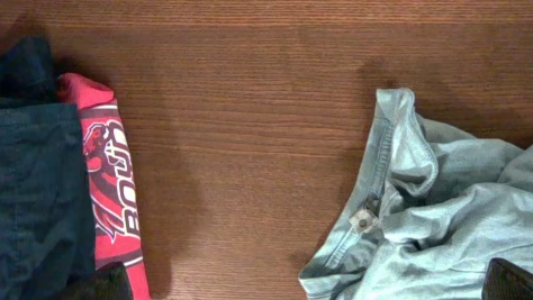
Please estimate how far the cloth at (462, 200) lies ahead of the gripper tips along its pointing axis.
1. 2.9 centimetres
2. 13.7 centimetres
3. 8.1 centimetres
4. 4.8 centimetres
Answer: 2
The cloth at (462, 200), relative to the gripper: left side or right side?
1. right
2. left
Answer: 1
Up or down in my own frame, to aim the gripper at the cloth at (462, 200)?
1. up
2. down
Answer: 2
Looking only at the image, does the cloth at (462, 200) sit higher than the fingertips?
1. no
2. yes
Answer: 2
